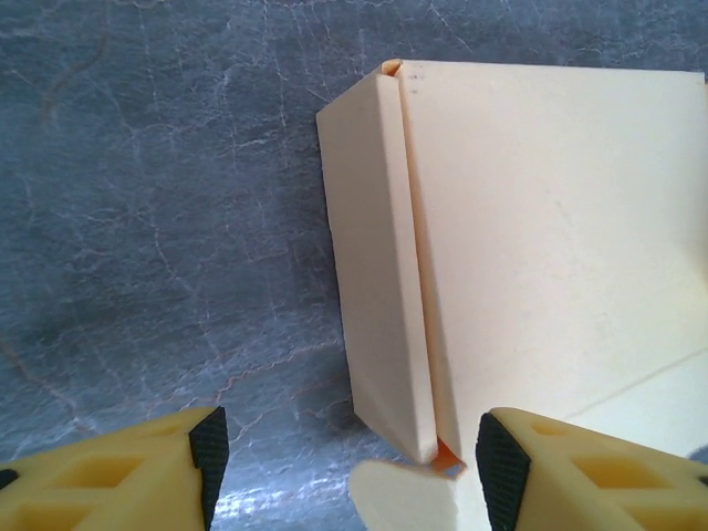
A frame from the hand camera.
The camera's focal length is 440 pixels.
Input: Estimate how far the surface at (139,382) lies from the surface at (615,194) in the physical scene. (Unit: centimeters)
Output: 15.7 cm
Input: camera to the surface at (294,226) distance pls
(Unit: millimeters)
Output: 137 mm
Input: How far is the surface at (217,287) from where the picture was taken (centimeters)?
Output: 12.8 cm
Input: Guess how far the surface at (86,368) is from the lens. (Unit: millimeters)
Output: 114 mm
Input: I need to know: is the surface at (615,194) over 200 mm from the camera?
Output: no
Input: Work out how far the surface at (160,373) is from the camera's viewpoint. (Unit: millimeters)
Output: 122 mm
